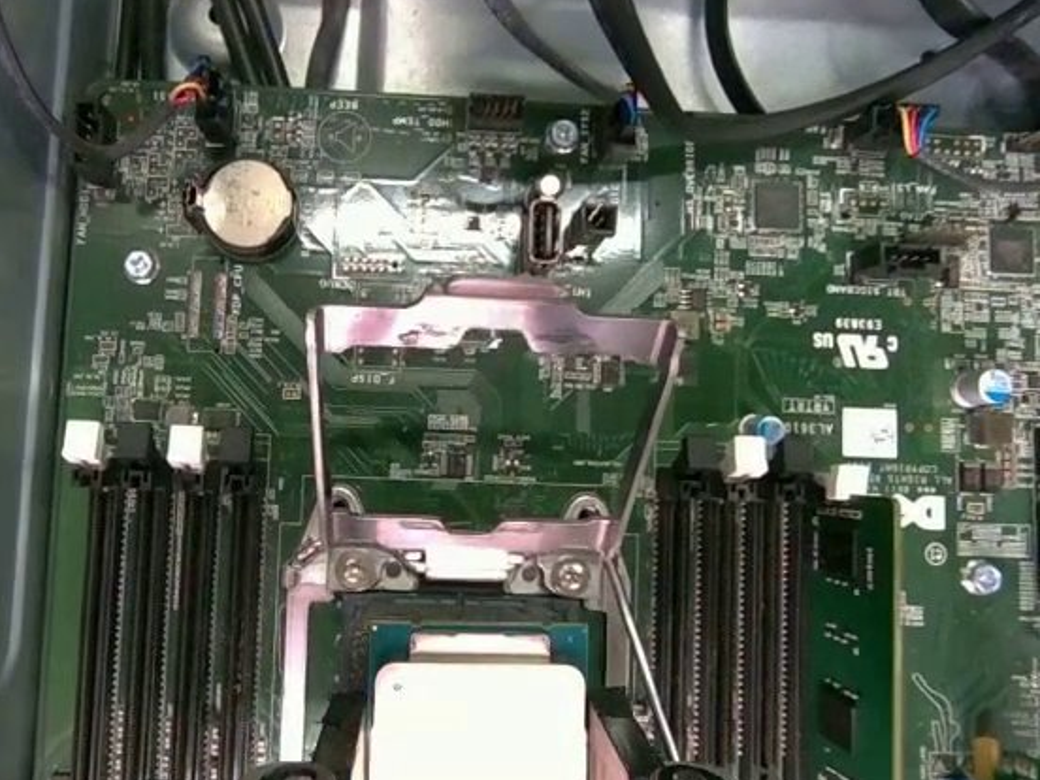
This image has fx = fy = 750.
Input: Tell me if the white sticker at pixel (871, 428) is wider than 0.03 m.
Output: No.
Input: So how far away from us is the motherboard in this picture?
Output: 0.159 m.
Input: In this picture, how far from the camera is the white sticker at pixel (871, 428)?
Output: 0.173 m.
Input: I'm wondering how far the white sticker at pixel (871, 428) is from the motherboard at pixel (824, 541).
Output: 0.034 m.
